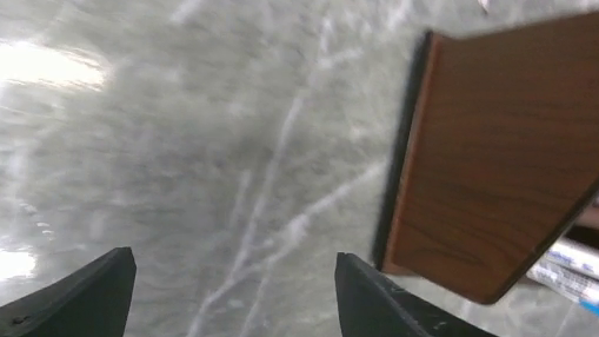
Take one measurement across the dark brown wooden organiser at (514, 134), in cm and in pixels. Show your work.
Physical size ≈ 12.6 cm
Edges: (480, 301), (539, 23)
Size in the image = √((539 - 480)² + (301 - 23)²) = 284 px
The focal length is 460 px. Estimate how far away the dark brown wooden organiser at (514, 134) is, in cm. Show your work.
Depth = focal length · physical size / size in the image = 460 · 12.6 / 284 = 20.4 cm
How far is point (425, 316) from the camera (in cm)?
9.2
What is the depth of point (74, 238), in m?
0.23
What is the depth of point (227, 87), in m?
0.24
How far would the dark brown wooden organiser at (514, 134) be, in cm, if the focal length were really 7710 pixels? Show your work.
Depth = focal length · physical size / size in the image = 7710 · 12.6 / 284 = 342.1 cm
